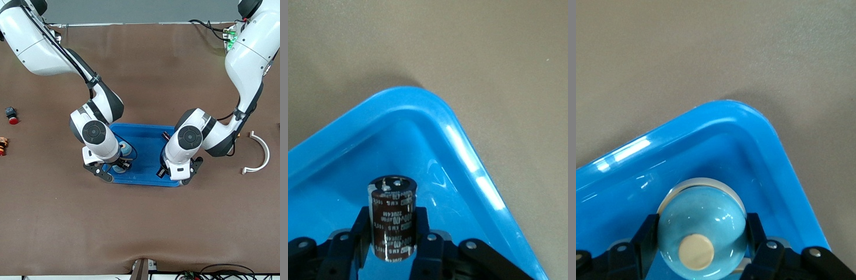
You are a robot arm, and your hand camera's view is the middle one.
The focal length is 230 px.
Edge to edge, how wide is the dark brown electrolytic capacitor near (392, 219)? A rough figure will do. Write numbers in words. three centimetres
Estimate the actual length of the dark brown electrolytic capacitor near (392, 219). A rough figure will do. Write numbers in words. five centimetres
